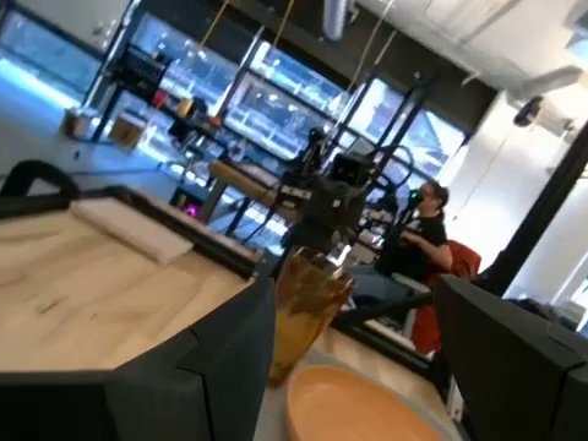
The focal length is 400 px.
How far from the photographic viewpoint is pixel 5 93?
4.526 metres

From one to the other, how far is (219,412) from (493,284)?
790mm

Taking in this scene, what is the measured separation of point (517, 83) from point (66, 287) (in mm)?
5710

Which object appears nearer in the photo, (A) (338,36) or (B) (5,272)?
(B) (5,272)

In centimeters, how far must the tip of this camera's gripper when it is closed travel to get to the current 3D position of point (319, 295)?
34.2

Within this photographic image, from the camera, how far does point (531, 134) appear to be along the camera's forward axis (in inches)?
191.15

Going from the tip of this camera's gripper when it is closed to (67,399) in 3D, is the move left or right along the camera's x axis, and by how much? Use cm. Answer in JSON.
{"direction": "left", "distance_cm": 3.7}

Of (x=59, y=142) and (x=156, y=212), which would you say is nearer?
(x=156, y=212)

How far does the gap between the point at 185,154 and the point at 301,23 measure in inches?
84.82

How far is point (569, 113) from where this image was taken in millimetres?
4584

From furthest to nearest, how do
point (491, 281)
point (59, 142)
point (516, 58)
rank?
point (516, 58) → point (59, 142) → point (491, 281)

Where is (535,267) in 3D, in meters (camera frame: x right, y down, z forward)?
(2.738, 0.533, 4.299)

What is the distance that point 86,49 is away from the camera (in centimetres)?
475.6

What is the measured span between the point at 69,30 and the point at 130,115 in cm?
114.6

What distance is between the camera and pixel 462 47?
466.4 cm

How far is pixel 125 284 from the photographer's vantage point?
0.523 meters

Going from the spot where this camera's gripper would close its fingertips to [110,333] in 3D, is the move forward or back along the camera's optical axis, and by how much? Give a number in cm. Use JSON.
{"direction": "forward", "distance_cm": 31.1}

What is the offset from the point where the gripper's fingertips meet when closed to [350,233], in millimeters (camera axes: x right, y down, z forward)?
(69, -1, 479)

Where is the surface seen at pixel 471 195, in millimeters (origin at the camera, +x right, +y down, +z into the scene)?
(2286, -324, 4982)

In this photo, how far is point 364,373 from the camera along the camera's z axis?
0.648 meters

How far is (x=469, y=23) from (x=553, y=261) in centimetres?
274.6

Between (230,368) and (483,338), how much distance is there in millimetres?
50

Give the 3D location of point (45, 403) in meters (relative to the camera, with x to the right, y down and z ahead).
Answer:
(-0.023, 0.017, 0.037)

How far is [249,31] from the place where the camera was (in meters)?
4.781

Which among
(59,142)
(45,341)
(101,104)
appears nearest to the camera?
(45,341)

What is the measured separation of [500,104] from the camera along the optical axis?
4979 mm
